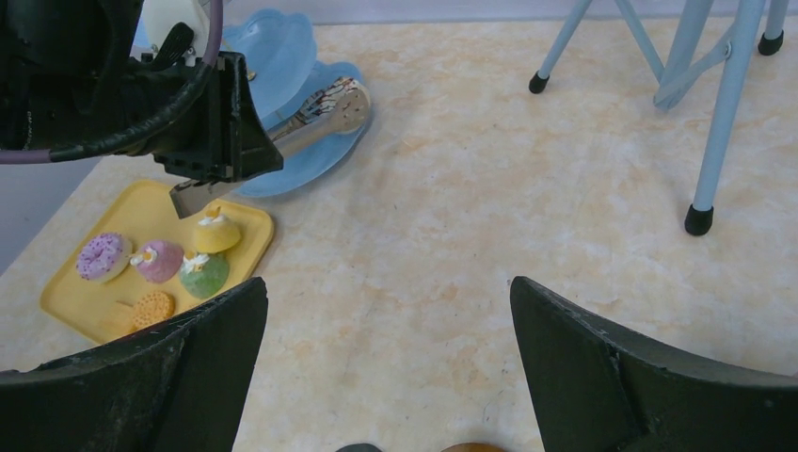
The light-blue stand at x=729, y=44: left or right of the hand?
right
Looking at this photo, what's the depth of the light-blue stand (inches)? Roughly is fine. Digits only.
11
